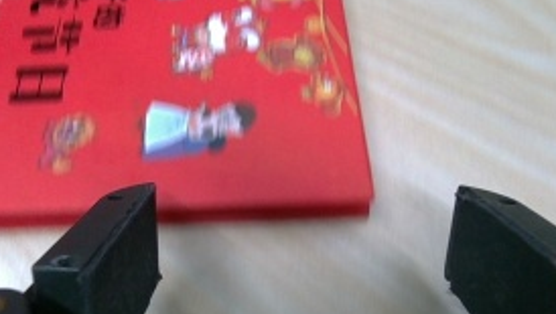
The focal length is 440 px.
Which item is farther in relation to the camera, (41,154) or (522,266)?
(41,154)

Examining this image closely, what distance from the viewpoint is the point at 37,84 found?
11.3 cm

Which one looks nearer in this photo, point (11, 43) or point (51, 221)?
point (51, 221)

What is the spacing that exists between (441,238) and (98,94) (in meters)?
0.096

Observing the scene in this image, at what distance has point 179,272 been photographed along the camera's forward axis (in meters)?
0.107

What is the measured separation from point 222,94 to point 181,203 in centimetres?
3.1

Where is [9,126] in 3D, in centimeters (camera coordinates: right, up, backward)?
(-6.6, 0.7, -10.5)

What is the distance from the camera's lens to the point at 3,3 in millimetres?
131

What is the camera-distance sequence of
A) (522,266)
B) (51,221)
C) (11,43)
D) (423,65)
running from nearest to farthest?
(522,266) < (51,221) < (11,43) < (423,65)

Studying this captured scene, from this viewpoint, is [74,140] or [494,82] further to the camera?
[494,82]

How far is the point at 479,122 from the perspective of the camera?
133mm

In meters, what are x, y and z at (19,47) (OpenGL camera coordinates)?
(-0.072, 0.030, -0.120)

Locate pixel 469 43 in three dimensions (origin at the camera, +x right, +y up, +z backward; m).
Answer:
(0.062, 0.037, -0.148)

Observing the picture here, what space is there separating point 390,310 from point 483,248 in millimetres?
34

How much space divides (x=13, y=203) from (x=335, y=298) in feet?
0.257

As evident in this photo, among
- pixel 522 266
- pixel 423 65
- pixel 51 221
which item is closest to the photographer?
pixel 522 266

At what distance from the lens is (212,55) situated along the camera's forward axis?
12.1 cm

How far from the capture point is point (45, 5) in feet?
0.429

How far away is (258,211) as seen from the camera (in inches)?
4.40

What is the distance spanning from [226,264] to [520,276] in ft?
0.213

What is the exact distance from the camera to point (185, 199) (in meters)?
0.099

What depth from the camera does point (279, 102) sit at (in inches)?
4.41
